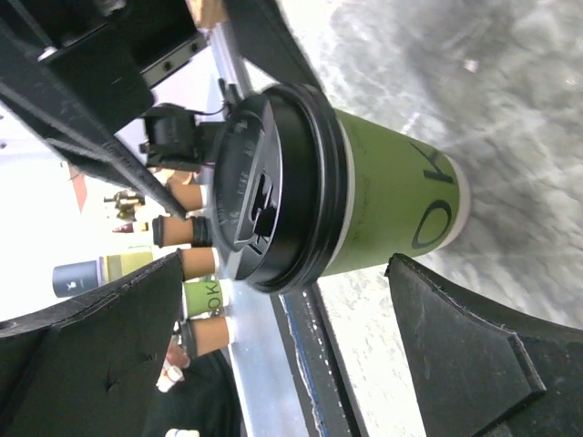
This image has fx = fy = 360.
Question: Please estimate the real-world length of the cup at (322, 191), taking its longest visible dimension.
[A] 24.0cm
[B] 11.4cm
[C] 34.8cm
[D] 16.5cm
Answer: [B]

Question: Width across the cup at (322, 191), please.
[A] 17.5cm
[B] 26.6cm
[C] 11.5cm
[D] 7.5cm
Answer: [D]

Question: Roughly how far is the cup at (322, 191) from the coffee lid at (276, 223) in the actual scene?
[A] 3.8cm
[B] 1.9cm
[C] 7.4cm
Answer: [B]

